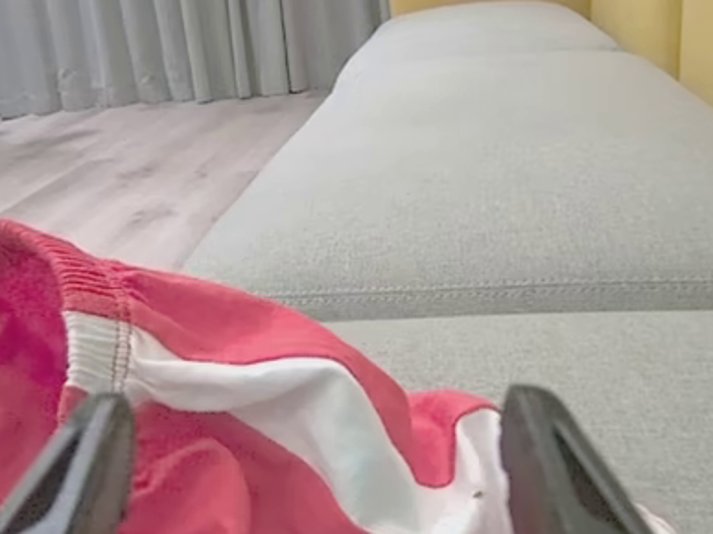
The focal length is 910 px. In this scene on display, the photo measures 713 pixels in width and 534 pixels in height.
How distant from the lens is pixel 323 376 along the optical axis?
23.1cm

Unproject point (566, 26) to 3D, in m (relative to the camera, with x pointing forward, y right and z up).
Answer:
(2.045, 0.451, 0.516)

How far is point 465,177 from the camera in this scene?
0.816 meters

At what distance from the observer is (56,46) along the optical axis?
13.000 feet

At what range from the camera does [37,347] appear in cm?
24.0

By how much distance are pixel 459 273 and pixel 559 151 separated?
0.255 metres

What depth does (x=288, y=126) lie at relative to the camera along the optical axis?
3.170 metres

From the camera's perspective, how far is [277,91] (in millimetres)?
3918

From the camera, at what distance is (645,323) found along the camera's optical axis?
479 millimetres

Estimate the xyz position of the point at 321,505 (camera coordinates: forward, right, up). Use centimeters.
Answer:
(22.7, -0.9, -6.1)

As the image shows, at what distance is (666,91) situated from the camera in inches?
46.63

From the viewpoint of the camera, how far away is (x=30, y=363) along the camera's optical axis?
24.0 centimetres

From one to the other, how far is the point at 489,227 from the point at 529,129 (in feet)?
0.951

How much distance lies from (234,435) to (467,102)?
95.7cm

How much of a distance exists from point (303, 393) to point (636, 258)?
1.588 ft

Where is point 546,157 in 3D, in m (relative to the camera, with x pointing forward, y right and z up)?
(0.861, 0.174, 0.099)

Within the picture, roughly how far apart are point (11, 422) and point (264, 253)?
0.493 m
